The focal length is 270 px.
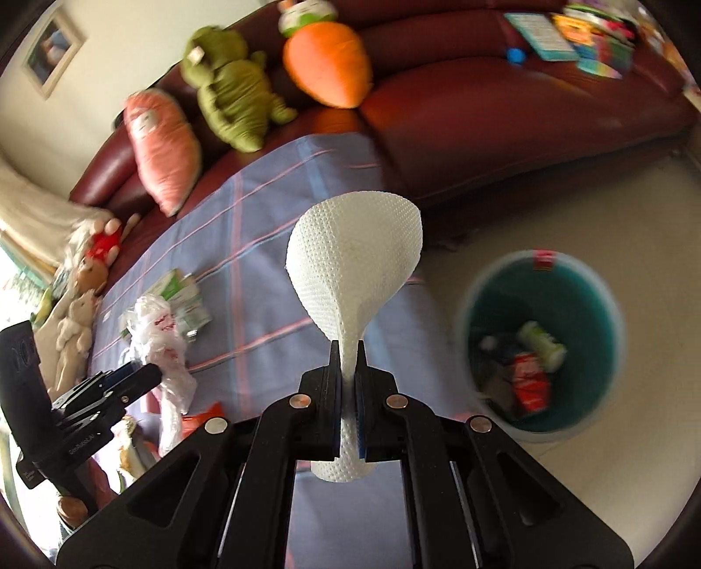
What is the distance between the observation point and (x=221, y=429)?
6.4cm

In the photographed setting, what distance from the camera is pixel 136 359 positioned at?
16.9cm

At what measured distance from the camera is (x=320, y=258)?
0.121 m

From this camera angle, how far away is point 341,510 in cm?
17.9

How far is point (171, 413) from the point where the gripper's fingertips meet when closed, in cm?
15.0

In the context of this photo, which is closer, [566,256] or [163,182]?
[566,256]

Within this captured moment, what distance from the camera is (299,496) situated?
0.197m

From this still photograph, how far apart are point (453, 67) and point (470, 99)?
0.291 metres

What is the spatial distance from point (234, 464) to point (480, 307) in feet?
1.085

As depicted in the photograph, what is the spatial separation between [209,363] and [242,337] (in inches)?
2.67

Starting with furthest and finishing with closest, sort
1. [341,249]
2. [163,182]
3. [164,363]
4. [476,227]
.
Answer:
[163,182] → [476,227] → [164,363] → [341,249]

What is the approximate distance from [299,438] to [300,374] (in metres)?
0.204

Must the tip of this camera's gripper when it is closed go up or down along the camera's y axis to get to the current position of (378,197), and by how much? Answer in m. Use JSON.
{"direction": "up", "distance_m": 0.080}

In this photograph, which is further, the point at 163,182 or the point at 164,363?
the point at 163,182

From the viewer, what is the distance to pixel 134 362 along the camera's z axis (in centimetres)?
16.9

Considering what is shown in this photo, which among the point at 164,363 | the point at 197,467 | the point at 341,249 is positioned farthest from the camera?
the point at 164,363

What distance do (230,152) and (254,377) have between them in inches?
32.74

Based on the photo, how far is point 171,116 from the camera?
0.698m

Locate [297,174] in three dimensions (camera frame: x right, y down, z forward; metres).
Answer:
(-0.086, -0.190, 0.443)

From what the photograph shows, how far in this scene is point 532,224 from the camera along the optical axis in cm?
72.4

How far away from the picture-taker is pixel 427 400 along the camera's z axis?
20.6 centimetres

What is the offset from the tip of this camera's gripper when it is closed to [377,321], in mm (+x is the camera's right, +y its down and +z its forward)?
(29, 2, 132)

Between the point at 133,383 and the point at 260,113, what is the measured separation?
80.3cm

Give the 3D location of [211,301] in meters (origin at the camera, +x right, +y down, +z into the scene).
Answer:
(-0.206, 0.030, 0.373)

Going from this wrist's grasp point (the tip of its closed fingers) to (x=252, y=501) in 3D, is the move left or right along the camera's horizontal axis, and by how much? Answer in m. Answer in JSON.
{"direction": "left", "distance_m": 0.021}

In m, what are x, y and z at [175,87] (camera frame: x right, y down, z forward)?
(-0.648, -0.737, 0.657)
